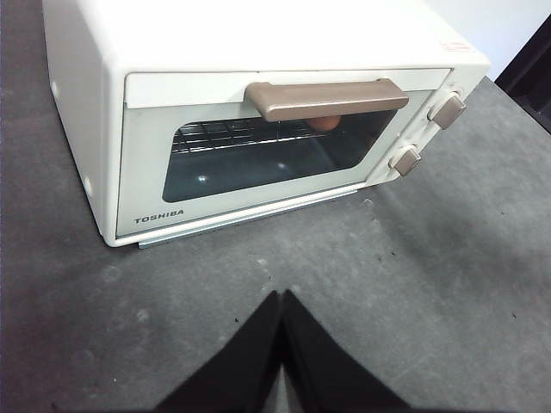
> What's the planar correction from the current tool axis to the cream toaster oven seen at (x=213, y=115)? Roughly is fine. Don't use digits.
Left by five centimetres, then up by four centimetres.
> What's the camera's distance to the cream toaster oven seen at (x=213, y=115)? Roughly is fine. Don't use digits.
Twenty-six centimetres.
